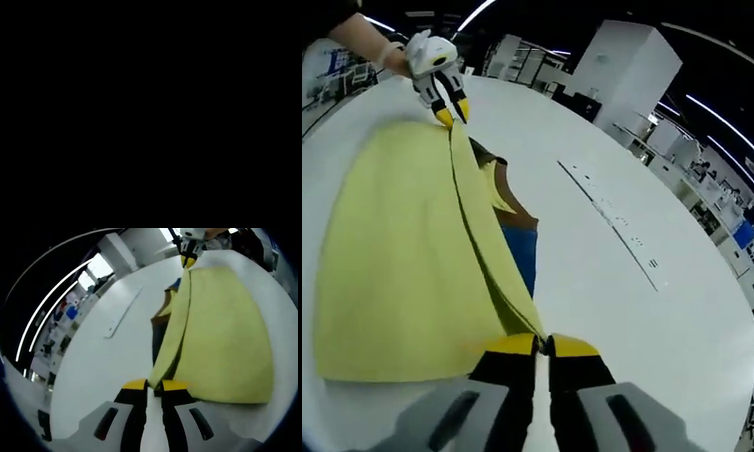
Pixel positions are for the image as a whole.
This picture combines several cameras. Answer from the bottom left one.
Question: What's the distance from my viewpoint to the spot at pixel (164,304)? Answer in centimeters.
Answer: roughly 22.2 cm

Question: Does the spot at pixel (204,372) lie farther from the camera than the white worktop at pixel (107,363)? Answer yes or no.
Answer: no

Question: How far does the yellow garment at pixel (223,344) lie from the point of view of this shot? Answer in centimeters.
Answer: roughly 11.0 cm

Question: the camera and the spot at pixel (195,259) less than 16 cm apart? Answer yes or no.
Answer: no

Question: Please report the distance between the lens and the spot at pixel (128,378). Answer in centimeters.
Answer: roughly 16.0 cm

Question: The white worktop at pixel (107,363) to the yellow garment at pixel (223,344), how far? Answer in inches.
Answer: roughly 9.1 in

